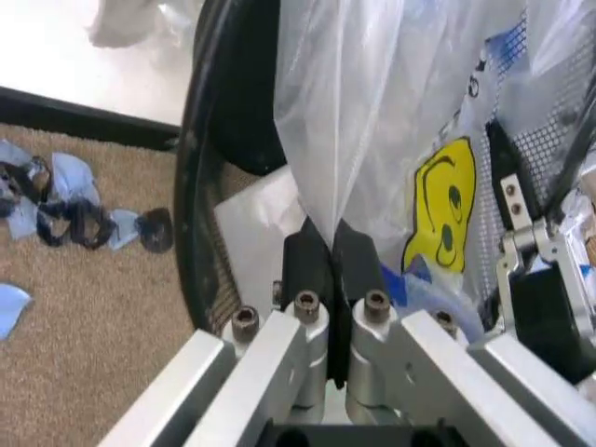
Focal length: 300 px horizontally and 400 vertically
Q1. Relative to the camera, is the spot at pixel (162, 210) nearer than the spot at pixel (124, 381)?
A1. no

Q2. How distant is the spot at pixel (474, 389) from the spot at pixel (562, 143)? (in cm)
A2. ~18.8 cm

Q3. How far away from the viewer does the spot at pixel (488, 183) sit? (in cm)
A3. ~21.2 cm

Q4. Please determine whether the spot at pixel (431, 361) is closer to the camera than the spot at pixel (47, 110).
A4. yes

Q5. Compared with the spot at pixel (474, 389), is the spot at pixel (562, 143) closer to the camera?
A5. no

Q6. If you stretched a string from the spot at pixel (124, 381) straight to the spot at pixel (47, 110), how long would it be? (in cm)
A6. ~29.4 cm

